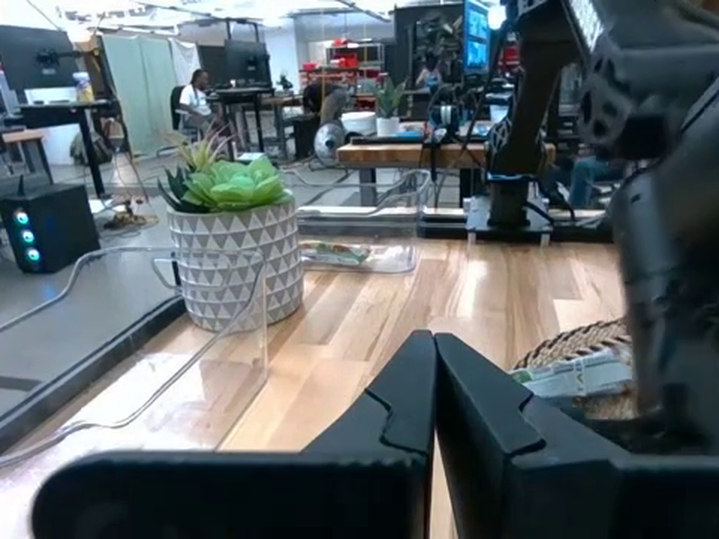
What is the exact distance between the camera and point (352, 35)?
16.083ft

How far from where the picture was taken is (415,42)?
3.434 m

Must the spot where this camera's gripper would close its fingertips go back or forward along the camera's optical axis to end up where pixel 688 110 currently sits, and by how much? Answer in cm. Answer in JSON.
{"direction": "forward", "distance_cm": 8.9}

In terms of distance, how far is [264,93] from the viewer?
5.072 meters

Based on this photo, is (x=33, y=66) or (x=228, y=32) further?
(x=228, y=32)

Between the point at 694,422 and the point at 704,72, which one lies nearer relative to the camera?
the point at 694,422

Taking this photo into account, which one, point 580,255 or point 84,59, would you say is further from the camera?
point 84,59

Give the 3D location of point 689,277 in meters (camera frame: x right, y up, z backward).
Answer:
(0.134, -0.003, -0.185)

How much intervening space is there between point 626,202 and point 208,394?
347 millimetres

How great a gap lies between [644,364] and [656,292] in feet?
0.104

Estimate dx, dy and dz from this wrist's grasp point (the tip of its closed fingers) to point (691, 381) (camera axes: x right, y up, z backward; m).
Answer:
(0.110, -0.023, -0.068)

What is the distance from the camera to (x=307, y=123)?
17.543 ft

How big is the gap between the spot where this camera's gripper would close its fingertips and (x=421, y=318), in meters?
0.414

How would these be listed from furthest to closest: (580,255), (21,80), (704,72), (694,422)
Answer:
(21,80) > (580,255) > (704,72) > (694,422)

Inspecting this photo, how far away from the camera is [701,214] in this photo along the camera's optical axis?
0.169m

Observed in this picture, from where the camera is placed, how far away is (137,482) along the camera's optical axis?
0.035 metres

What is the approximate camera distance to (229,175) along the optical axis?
1.610 feet

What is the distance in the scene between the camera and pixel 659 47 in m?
0.224

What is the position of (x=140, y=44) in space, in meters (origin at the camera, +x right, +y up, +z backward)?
(-2.096, 2.167, -4.815)

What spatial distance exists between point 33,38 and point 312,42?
2.349 metres

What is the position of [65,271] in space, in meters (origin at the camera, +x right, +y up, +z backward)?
(-2.040, -0.017, -3.516)

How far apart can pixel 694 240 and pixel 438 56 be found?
142.53 inches

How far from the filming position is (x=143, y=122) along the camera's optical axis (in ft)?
16.305

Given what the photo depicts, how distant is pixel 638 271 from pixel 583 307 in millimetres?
329

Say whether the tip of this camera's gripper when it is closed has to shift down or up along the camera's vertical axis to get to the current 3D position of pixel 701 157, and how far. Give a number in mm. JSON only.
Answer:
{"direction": "up", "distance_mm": 61}

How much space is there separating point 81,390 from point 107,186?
5267mm

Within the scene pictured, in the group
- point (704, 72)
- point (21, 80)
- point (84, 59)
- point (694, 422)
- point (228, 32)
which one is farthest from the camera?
point (228, 32)
